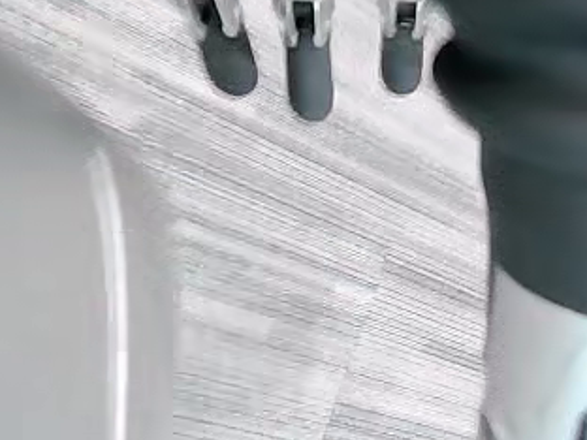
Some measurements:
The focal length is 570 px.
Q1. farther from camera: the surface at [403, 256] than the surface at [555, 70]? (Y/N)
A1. Y

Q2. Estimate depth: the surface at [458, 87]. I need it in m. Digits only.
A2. 0.066

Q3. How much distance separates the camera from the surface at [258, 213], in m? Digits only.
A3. 0.582

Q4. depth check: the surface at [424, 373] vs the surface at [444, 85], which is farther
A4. surface at [424, 373]

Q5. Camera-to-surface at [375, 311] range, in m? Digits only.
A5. 0.620

